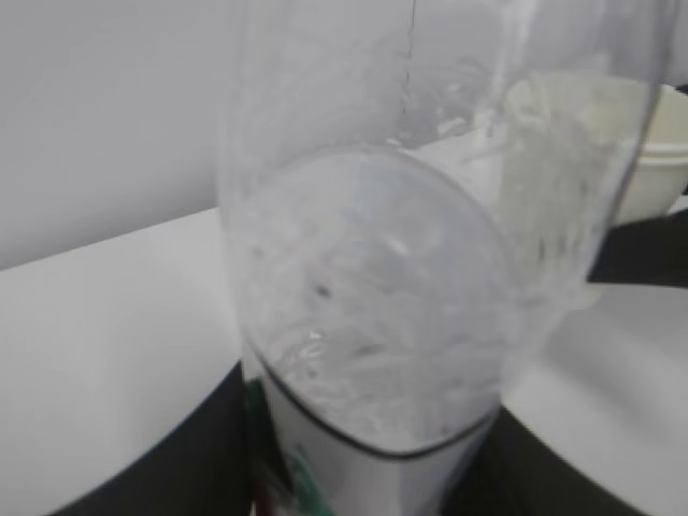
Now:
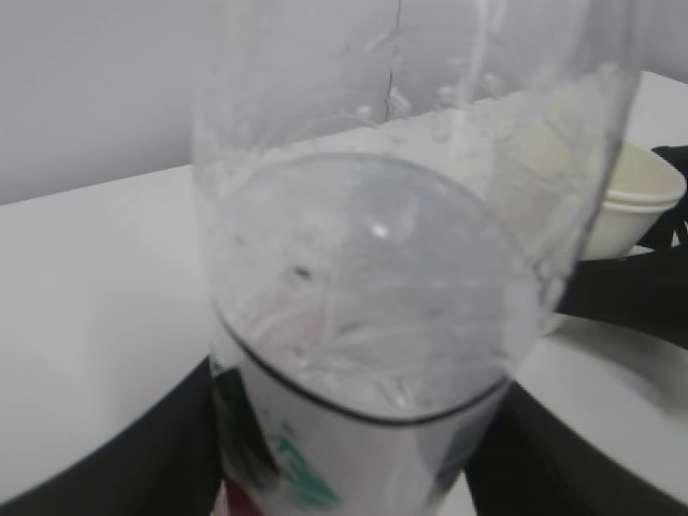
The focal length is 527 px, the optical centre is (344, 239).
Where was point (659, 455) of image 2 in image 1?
[650, 491]
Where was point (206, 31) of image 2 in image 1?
[231, 89]
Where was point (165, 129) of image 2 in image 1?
[195, 178]
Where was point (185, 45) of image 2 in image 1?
[212, 103]
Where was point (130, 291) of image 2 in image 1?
[173, 342]
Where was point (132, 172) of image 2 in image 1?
[167, 218]
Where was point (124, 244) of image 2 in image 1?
[164, 294]
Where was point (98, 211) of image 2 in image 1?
[139, 261]
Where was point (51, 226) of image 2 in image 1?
[99, 278]
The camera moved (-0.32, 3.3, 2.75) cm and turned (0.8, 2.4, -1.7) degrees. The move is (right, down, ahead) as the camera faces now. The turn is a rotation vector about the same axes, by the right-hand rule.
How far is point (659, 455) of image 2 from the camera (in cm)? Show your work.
Match in image 1: (650, 491)
Lens distortion: small
With the camera's turn undone = (650, 491) rotated by (-0.8, -2.4, 1.7) degrees = (616, 503)
Parallax in y = 503 − 455 = 48 px
Pixels from centre = 503 − 239 = 264 px
Depth = (focal length × move down − pixels from centre × move ahead) ÷ parallax = (527 × 3.3 − 264 × 2.75) ÷ 48 = (1739.1 − 726) ÷ 48 = 1013.1 ÷ 48 = 21.1 cm
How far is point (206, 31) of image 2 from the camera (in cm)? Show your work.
Match in image 1: (231, 89)
Lens distortion: small
With the camera's turn undone = (231, 89) rotated by (-0.8, -2.4, 1.7) degrees = (213, 92)
Parallax in y = 92 − 31 = 61 px
Pixels from centre = 92 − 239 = -147 px
Depth = (focal length × move down − pixels from centre × move ahead) ÷ parallax = (527 × 3.3 − (-147) × 2.75) ÷ 61 = (1739.1 − (-404.25)) ÷ 61 = 2143.35 ÷ 61 = 35.1 cm
